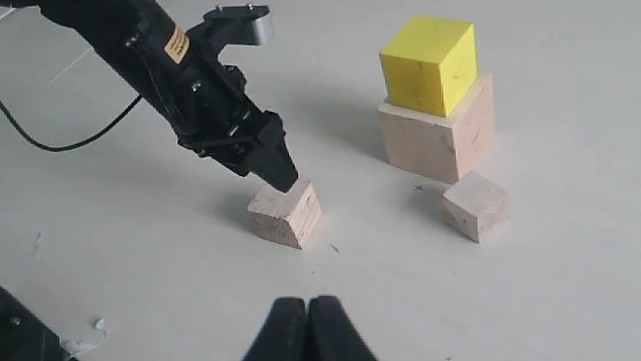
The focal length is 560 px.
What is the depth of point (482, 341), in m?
0.447
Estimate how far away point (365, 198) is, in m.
0.580
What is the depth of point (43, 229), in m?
0.700
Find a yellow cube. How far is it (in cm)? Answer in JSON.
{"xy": [430, 61], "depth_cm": 47.4}
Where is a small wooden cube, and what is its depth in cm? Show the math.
Location: (285, 218)
Endpoints: (253, 221), (320, 211)
Size in the image = sqrt((320 - 253)**2 + (221 - 211)**2) = 68 px
Real size ~ 6.8 cm
Distance = focal length * real size / size in the image = 560 * 6.8 / 68 = 56.0 cm
